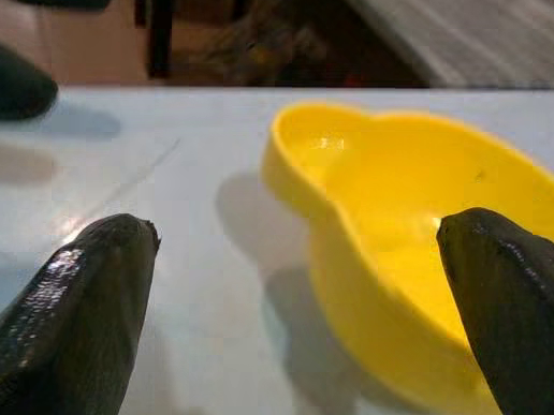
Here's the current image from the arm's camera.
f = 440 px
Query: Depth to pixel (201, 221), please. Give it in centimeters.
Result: 15.1 centimeters
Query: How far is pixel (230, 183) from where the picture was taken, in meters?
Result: 0.166 meters
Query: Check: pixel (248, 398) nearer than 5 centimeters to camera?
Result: No
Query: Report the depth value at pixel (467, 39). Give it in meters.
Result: 0.344 meters
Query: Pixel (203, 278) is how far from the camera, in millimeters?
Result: 137 millimeters
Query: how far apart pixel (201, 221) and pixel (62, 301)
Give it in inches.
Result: 3.4 inches
